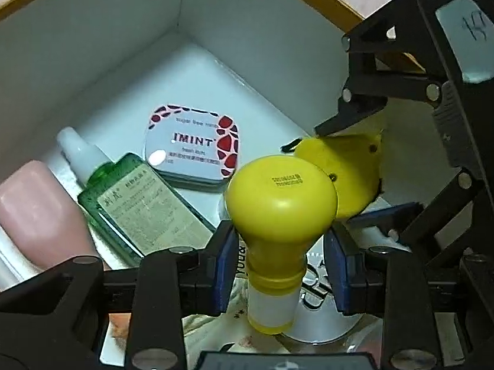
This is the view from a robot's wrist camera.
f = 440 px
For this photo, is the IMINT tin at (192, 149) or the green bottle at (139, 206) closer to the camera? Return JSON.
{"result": "green bottle"}

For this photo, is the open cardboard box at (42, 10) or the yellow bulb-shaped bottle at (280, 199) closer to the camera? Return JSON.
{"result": "yellow bulb-shaped bottle"}

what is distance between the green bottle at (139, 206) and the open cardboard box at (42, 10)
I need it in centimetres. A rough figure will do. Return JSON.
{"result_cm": 11}

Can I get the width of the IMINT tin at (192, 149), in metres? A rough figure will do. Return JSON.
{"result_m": 0.06}

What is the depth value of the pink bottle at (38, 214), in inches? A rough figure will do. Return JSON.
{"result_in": 8}

